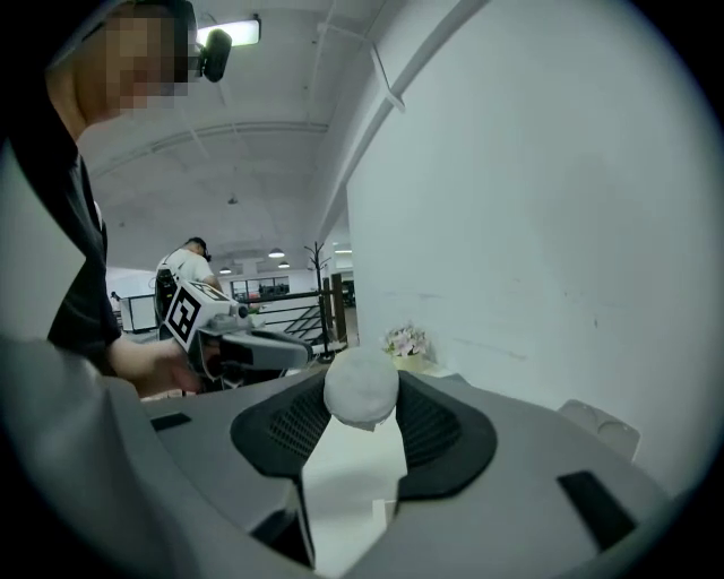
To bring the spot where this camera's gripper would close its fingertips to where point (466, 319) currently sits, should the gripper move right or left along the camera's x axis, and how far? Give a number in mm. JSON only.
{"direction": "right", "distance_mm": 359}

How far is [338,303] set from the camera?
9.107 feet

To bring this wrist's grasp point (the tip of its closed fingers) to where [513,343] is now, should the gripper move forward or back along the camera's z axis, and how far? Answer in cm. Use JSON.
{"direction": "forward", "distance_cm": 26.4}

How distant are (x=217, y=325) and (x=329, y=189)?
2339 millimetres

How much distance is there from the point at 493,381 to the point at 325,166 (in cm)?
294.0

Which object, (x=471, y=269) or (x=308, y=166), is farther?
(x=308, y=166)

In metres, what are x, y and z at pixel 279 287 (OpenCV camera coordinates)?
(-2.449, 0.002, 4.719)

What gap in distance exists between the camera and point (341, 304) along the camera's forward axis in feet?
9.138

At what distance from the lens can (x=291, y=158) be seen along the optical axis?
8.625 feet

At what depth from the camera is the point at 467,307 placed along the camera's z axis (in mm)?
520

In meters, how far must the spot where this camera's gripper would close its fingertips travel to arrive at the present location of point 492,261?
0.511

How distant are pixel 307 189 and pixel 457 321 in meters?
4.409

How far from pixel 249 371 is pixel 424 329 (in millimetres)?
707

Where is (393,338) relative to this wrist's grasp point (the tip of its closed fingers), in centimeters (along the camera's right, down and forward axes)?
(12.3, 14.6, 53.8)

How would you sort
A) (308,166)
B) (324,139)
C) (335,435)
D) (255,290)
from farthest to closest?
(255,290) > (308,166) > (324,139) > (335,435)

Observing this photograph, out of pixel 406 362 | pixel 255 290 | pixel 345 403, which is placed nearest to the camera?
pixel 345 403

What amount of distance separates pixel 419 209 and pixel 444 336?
0.549 metres

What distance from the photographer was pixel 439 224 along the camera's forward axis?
0.600m

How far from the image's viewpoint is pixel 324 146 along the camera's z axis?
218.8 cm

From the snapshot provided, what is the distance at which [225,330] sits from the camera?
0.572ft

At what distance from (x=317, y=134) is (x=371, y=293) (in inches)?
104.84

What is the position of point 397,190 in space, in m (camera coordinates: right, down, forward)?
(0.183, -0.519, 0.829)

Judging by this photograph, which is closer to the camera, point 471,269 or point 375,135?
point 471,269

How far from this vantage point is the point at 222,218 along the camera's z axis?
399.0 cm

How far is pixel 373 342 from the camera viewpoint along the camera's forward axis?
4.396ft

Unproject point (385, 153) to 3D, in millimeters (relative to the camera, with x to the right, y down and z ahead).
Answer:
(134, -825, 882)

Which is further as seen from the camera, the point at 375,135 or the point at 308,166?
the point at 308,166
